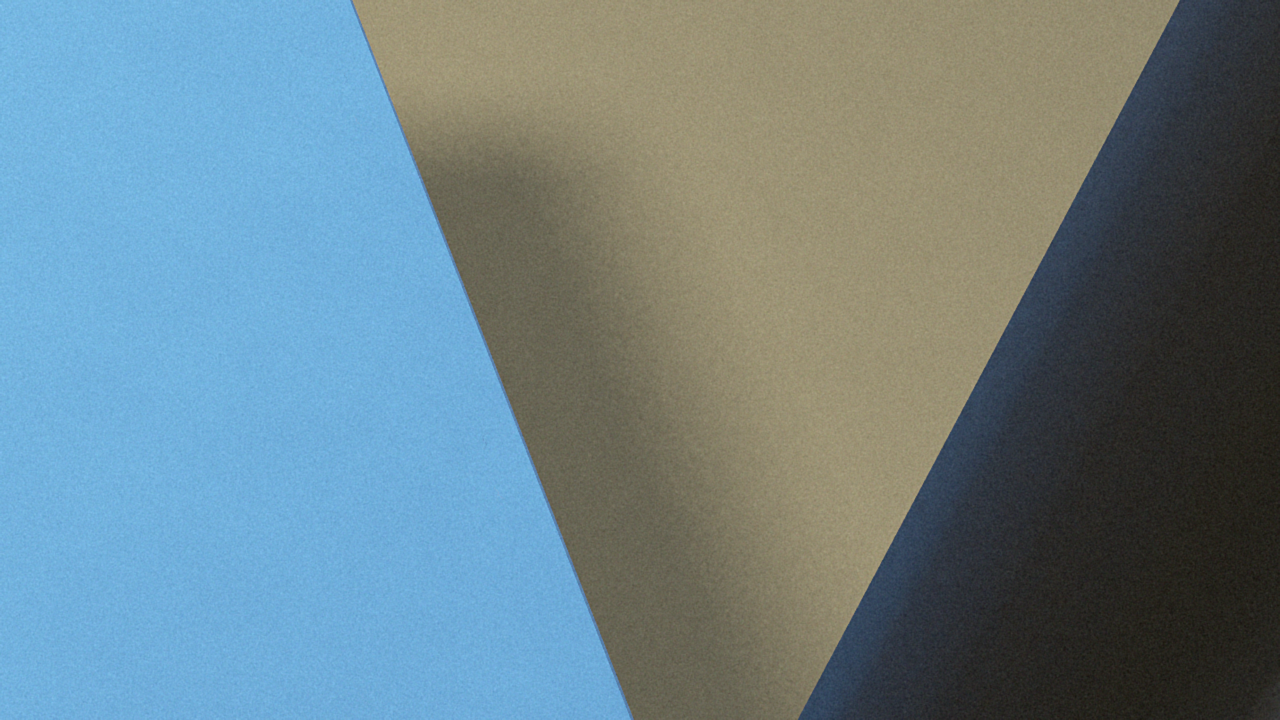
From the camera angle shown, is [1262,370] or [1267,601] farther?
[1267,601]

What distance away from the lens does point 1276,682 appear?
53.6cm

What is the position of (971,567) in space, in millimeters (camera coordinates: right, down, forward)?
(45, 28, 537)

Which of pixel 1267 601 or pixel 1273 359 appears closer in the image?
pixel 1273 359

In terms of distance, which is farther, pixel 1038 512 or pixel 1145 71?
pixel 1038 512

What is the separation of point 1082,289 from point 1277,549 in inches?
1.65

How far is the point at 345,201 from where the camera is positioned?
1.35 m

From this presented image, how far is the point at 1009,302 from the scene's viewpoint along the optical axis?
244.2 centimetres

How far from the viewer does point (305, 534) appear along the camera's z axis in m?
1.23

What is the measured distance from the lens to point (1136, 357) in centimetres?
49.3

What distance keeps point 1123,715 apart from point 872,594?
0.163 feet

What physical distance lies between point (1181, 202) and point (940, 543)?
82 mm

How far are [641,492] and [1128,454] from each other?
68.34 inches

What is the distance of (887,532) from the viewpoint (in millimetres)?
2261

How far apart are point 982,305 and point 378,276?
45.11 inches

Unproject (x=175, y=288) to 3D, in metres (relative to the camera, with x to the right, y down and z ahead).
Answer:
(-0.152, -0.023, 1.298)

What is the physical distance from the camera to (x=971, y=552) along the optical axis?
1.758 feet

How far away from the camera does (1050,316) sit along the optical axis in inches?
20.08

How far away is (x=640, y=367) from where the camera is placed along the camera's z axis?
91.12 inches

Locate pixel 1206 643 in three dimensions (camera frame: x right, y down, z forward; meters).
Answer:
(0.075, 0.037, 0.521)
